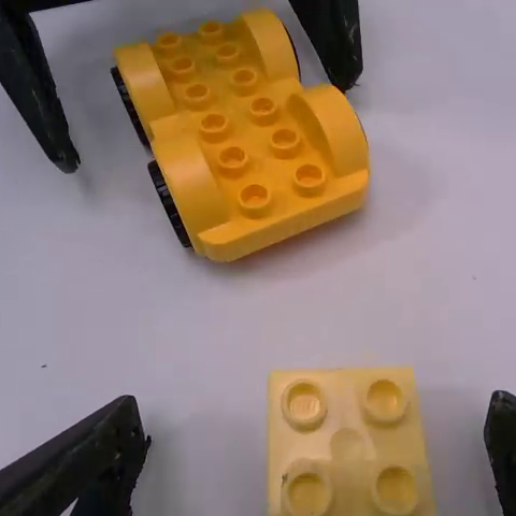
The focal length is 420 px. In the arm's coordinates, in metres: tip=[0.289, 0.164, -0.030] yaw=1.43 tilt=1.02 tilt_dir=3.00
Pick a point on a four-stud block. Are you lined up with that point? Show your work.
Four-stud block: at (352, 453)
Spot straight below the gripper: (315, 417)
Gap right in the image: about 0.007 m
Gap up in the image: about -0.009 m
Image right, in the arm's axes = (cos(yaw), sin(yaw)) = (cos(1.43), sin(1.43)) = (0.140, 0.990)
Image up, in the arm's axes = (-sin(yaw), cos(yaw)) = (-0.990, 0.140)
Move = gap right * image right + gap up * image up = 0.007 * (0.140, 0.990) + (-0.009) * (-0.990, 0.140) = (0.010, 0.006) m
New position = tip + move = (0.289, 0.164) + (0.010, 0.006) = (0.299, 0.170) m
Length of the move = sqrt(0.010^2 + 0.006^2) = 0.012 m
Lined up (within 0.02 m)? 0.012 < 0.02, so yes
